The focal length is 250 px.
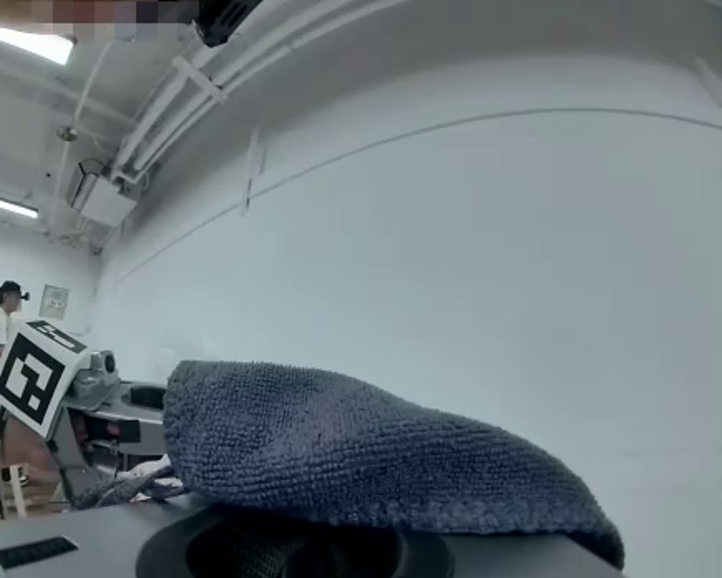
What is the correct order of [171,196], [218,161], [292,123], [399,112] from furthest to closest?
[171,196]
[218,161]
[292,123]
[399,112]

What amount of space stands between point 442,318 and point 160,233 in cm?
247.0

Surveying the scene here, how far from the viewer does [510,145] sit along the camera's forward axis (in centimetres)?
82.1

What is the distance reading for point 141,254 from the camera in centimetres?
205.4

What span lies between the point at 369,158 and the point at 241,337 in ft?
3.231

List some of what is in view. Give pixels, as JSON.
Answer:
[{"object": "cloth", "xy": [364, 449]}]

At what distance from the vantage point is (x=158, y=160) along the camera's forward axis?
89.18 inches

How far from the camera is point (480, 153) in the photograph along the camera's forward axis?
86.0 centimetres

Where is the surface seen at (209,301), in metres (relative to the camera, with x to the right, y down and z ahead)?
(-0.850, 0.046, 1.266)

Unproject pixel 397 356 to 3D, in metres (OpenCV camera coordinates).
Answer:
(0.117, 0.205, 0.765)

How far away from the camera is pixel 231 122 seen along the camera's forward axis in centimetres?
183.1

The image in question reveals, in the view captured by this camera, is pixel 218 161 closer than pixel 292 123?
No

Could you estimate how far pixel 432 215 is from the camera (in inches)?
34.15

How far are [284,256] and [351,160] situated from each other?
51.9cm

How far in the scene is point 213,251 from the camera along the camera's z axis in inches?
54.39

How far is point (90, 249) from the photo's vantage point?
10.496ft

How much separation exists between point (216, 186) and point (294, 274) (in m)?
1.147

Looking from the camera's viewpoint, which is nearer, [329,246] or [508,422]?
[508,422]
